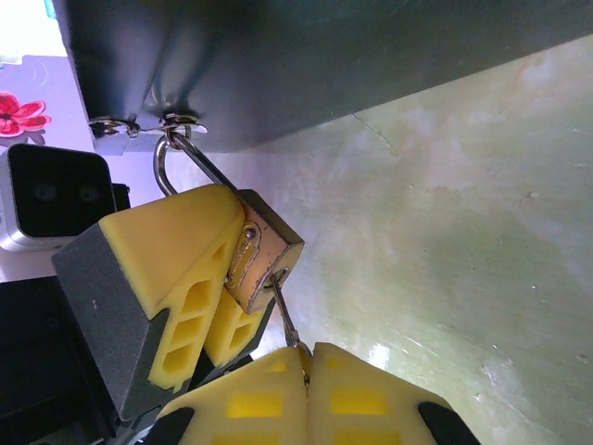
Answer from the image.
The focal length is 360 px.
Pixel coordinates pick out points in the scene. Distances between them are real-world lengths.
Can you measure point (477, 165) to point (248, 224)? -> 63 mm
Can you measure point (114, 336) to point (31, 59)? -> 685 mm
Can you measure point (211, 261) to point (214, 302)? -> 17 mm
What's the difference between how far point (211, 261) is and how far point (457, 59) is from the camera? -> 27 mm
Give me the depth of point (248, 224). -> 107 mm
hey which is further back, point (214, 302) or point (477, 165) -> point (214, 302)
